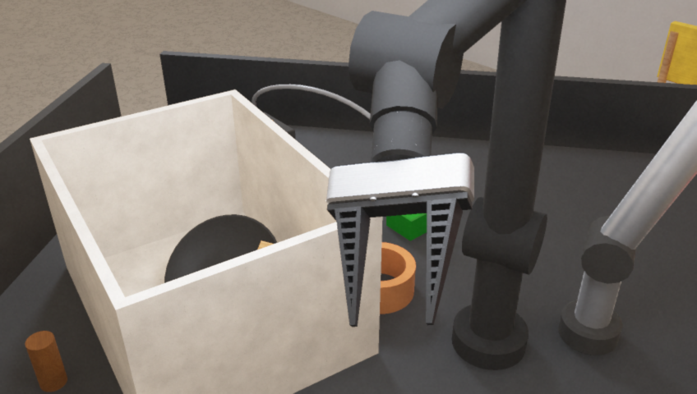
Operator: Measure how far the surface at (634, 280) and the cylinder at (46, 361) are from each other. [centimeters] Answer in JSON.
Robot: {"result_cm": 80.7}
Operator: In three-dimensional space, how far apart are the surface at (532, 33) and the surface at (573, 137), in centimeters? Answer in JSON.
Robot: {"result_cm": 82.2}
Operator: Depth of the cylinder at (46, 361) from the viewer, in centimeters? Answer in JSON.
Robot: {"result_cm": 80.8}
Operator: Find the depth of the surface at (230, 201). [centimeters] Answer in JSON.
Robot: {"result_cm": 113.1}
Operator: Identify the one closer to the camera: the surface at (522, 297) or the surface at (505, 315). Answer in JSON.
Robot: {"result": "surface at (505, 315)"}
Operator: Report the point-to-point distance between the surface at (230, 201) and the surface at (322, 271). [centimeters] Answer in JSON.
Robot: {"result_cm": 41.4}
Operator: Which lies at the greater depth: the surface at (634, 280) or the surface at (573, 137)? Answer in JSON.
Robot: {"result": "surface at (573, 137)"}
Operator: Work out whether the surface at (532, 33) or the surface at (322, 271) is the more distant one. Answer in JSON.
Robot: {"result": "surface at (322, 271)"}
